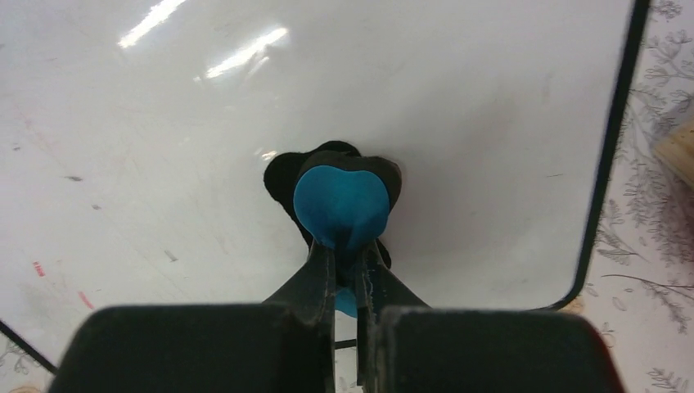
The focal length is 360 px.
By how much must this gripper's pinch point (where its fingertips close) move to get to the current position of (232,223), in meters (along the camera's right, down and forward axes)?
(-0.049, -0.007, 0.002)

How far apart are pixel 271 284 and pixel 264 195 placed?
0.048 metres

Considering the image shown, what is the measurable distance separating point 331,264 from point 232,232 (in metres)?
0.065

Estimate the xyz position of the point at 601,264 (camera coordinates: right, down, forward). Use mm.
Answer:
(159, 41, 223)

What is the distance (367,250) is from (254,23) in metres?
0.082

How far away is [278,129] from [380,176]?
0.145ft

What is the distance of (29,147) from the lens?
130 mm

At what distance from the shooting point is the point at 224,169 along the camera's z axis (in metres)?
0.140

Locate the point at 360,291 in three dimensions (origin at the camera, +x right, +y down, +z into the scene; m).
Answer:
(0.003, 0.022, 0.088)

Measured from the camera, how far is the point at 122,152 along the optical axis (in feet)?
0.440

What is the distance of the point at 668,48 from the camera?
0.866 ft

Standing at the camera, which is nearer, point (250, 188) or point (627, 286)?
point (250, 188)

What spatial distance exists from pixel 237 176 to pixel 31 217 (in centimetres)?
9.0

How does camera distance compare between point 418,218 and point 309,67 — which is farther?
point 418,218

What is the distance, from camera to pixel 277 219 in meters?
0.150

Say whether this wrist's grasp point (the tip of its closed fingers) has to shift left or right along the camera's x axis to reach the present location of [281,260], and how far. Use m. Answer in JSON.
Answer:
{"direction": "left", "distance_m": 0.030}

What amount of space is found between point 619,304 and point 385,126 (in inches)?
7.74

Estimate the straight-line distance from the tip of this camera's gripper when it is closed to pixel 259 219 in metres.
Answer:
0.039

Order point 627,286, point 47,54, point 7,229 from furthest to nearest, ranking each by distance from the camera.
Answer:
point 627,286 → point 7,229 → point 47,54

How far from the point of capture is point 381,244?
0.153 meters

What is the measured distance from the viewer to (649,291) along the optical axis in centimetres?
21.6

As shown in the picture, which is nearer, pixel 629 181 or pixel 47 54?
pixel 47 54

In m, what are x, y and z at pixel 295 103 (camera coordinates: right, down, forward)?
(-0.020, -0.035, 0.127)

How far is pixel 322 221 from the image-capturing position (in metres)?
0.116

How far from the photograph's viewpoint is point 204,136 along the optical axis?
0.133 metres

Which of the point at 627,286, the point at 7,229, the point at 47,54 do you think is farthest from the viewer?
the point at 627,286

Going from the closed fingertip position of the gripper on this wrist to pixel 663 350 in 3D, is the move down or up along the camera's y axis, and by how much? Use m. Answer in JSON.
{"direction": "down", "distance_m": 0.071}
